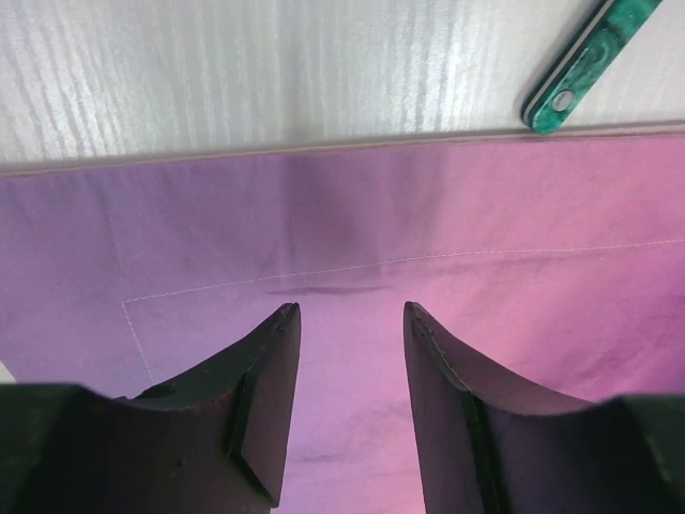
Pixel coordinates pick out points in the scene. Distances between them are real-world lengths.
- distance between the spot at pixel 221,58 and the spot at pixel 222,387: 3.3 in
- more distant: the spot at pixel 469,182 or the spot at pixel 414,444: the spot at pixel 414,444
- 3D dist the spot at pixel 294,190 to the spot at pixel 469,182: 2.4 in
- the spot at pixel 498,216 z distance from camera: 6.1 in
